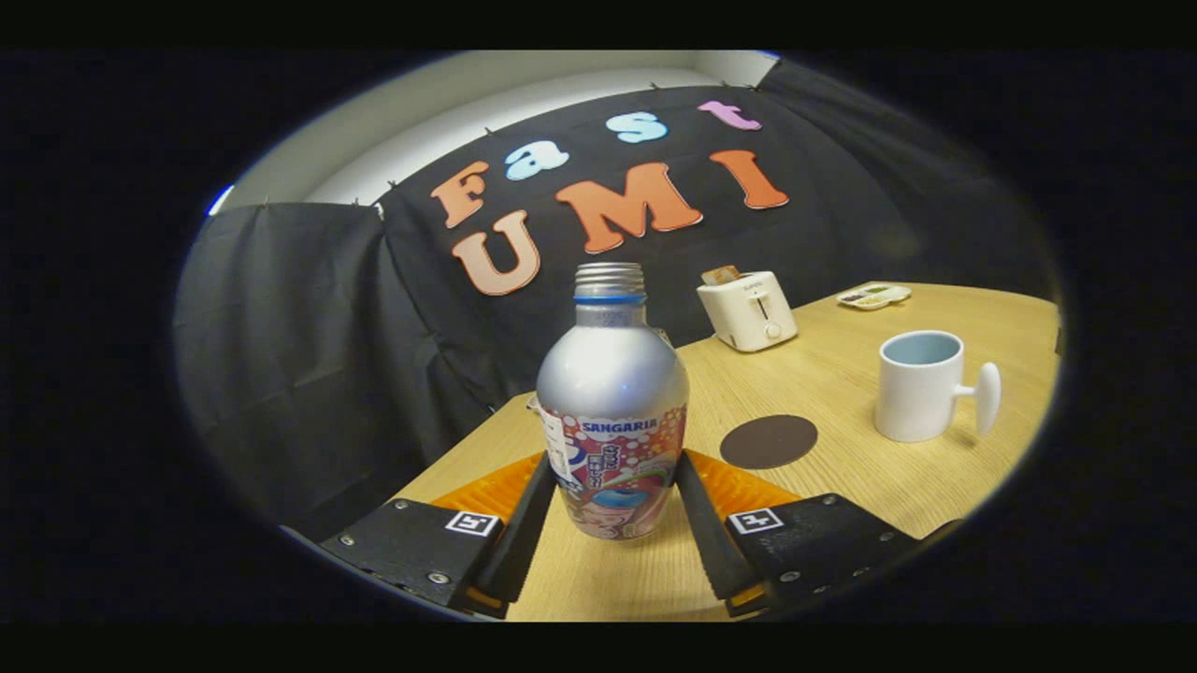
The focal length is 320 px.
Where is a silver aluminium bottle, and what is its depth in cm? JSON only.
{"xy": [612, 393], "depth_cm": 10.2}
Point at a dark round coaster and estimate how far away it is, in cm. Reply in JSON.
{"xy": [769, 441], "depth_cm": 22.1}
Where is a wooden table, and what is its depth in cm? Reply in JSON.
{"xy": [842, 374], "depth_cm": 26.2}
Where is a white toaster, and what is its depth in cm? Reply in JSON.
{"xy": [748, 310], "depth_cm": 44.0}
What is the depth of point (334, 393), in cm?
56.8
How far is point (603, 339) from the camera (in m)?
0.11
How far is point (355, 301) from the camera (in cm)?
72.9
